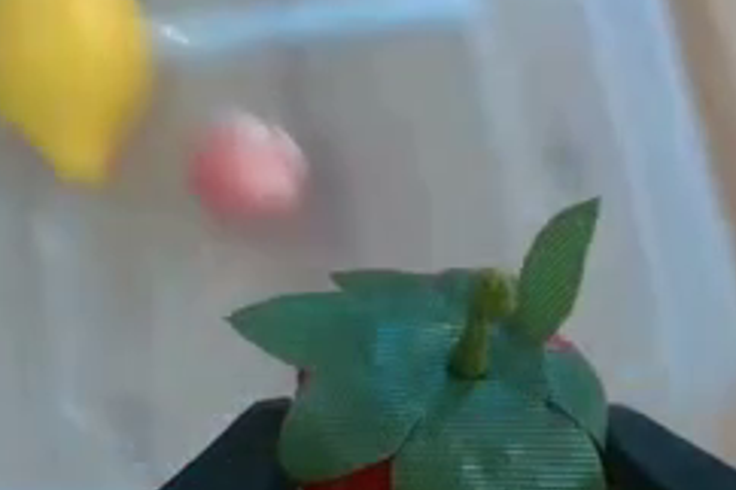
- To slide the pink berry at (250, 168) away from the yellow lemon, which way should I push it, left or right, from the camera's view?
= right
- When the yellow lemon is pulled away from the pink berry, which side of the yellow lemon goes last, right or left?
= right
